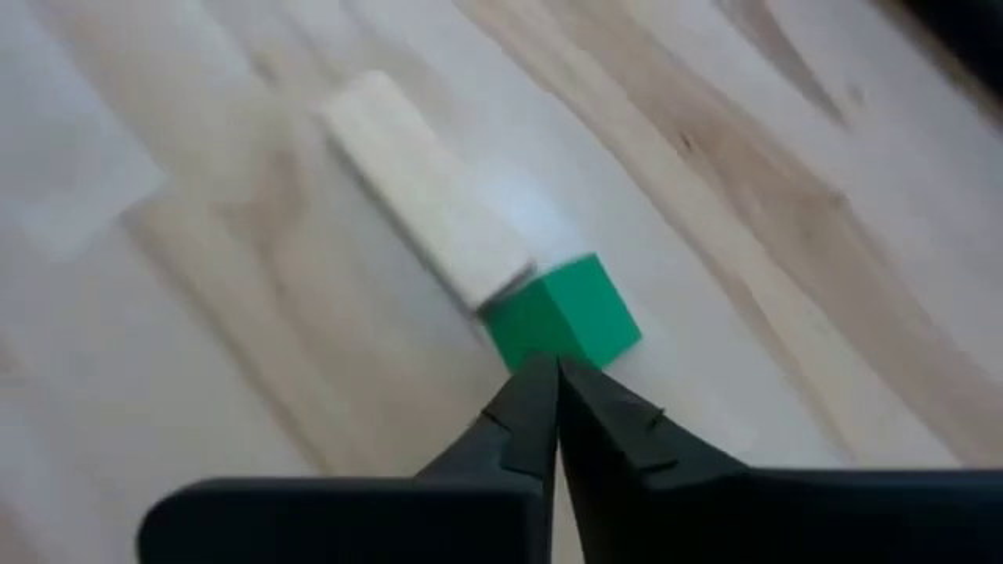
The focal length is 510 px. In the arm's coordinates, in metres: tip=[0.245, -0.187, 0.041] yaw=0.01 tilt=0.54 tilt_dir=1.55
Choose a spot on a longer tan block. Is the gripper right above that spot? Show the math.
Longer tan block: at (425, 188)
Where the gripper would land: (541, 373)
Offset right in the picture ≈ -0.036 m
Offset up in the picture ≈ 0.057 m
Picture right, in the arm's axes = (cos(yaw), sin(yaw)) = (cos(0.01), sin(0.01)) = (1.000, 0.010)
Picture up, in the arm's axes = (-sin(yaw), cos(yaw)) = (-0.010, 1.000)
Move = offset right × picture right + offset up × picture up = -0.036 × (1.000, 0.010) + 0.057 × (-0.010, 1.000) = (-0.037, 0.057) m
New position = tip + move = (0.245, -0.187) + (-0.037, 0.057) = (0.208, -0.130) m
Distance to move = √((-0.037)² + 0.057²) = 0.068 m
Lined up (within 0.02 m)? 0.068 ≥ 0.02, so no
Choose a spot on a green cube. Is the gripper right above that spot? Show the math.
Green cube: at (563, 318)
Where the gripper would land: (541, 373)
Offset right in the picture ≈ 0.004 m
Offset up in the picture ≈ 0.015 m
Picture right, in the arm's axes = (cos(yaw), sin(yaw)) = (cos(0.01), sin(0.01)) = (1.000, 0.010)
Picture up, in the arm's axes = (-sin(yaw), cos(yaw)) = (-0.010, 1.000)
Move = offset right × picture right + offset up × picture up = 0.004 × (1.000, 0.010) + 0.015 × (-0.010, 1.000) = (0.004, 0.015) m
New position = tip + move = (0.245, -0.187) + (0.004, 0.015) = (0.249, -0.172) m
Distance to move = √(0.004² + 0.015²) = 0.016 m
Lined up (within 0.02 m)? 0.016 < 0.02, so yes
